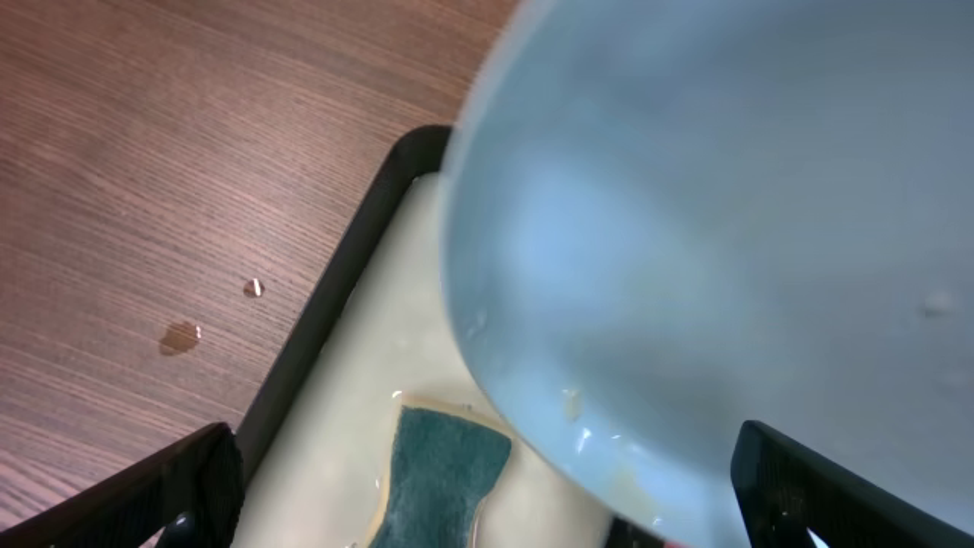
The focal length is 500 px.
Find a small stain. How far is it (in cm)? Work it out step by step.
Location: (184, 334)
Edge pixels: (158, 342), (202, 334)
Size in pixels = √((202 − 158)² + (342 − 334)²) = 45 px
Actual size ≈ 2.1 cm
Depth = focal length × actual size / size in pixels = 500 × 2.1 / 45 = 23.3 cm
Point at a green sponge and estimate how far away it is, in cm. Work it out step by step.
Location: (451, 448)
Edge pixels: (390, 471), (486, 496)
Size in pixels = √((486 − 390)² + (496 − 471)²) = 99 px
Actual size ≈ 4.9 cm
Depth = focal length × actual size / size in pixels = 500 × 4.9 / 99 = 24.7 cm
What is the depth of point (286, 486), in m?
0.235
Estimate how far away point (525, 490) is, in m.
0.247
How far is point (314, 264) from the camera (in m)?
0.260
